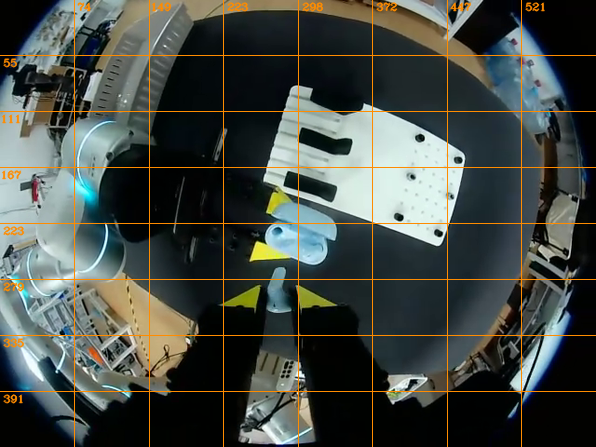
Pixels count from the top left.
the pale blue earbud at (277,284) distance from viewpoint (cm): 11
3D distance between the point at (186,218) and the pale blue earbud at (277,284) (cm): 11
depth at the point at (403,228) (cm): 25
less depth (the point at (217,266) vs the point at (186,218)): point at (186,218)
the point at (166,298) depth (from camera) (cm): 38
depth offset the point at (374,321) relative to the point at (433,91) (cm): 9
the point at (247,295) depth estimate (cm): 9
